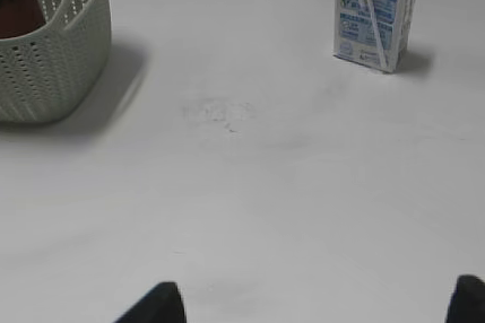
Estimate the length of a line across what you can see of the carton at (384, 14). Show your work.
Actual span ≈ 7.0 cm
Edge pixels: (336, 14), (411, 15)
Span in pixels = √((411 − 336)² + (15 − 14)²) = 75 px
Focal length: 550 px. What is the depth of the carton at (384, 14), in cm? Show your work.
Distance from the camera = focal length × actual span / span in pixels = 550 × 7.0 / 75 = 51.3 cm
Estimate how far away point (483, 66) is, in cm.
55.0
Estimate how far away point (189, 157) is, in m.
0.472
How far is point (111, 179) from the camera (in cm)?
45.7
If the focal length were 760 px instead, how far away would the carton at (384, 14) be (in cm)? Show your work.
Distance from the camera = focal length × actual span / span in pixels = 760 × 7.0 / 75 = 70.9 cm
